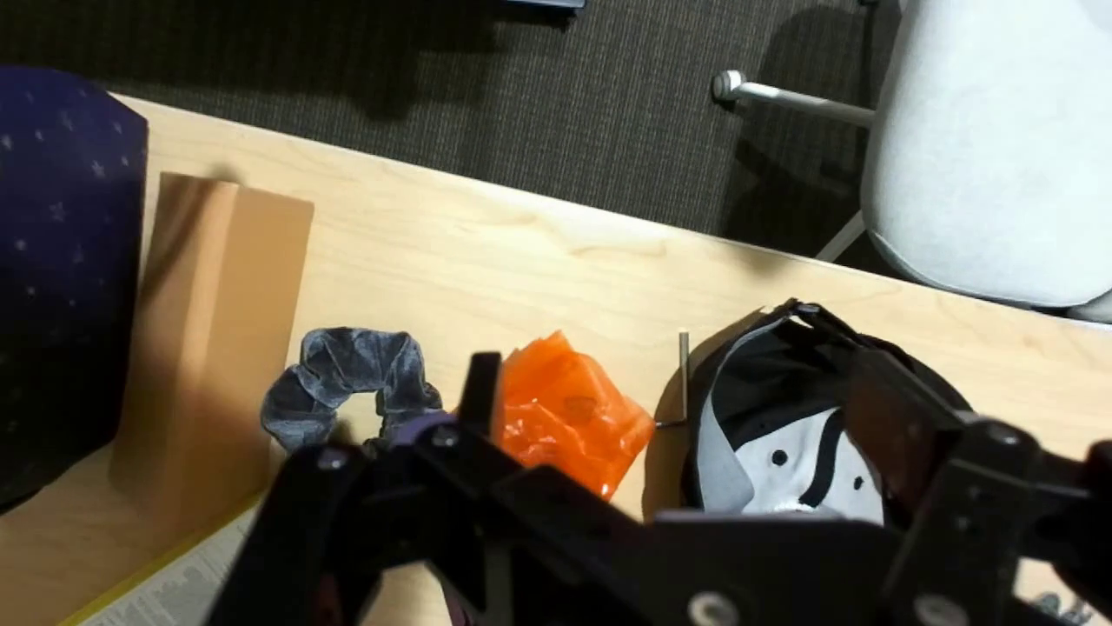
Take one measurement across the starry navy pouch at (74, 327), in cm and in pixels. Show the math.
Real size ~ 18.2 cm
Edges: (74, 76), (74, 464)
Size in pixels = 464 - 76 = 388 px
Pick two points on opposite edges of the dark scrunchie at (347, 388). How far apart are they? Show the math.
Real size ~ 8.0 cm
Edges: (266, 394), (425, 378)
Size in pixels = sqrt((425 - 266)**2 + (394 - 378)**2) = 160 px
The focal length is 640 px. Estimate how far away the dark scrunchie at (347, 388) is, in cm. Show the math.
Distance = focal length * real size / size in pixels = 640 * 8.0 / 160 = 32.0 cm
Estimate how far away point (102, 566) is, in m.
0.343
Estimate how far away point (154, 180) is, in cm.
33.0
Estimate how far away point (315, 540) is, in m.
0.089
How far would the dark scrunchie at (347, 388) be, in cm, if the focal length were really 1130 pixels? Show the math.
Distance = focal length * real size / size in pixels = 1130 * 8.0 / 160 = 56.5 cm
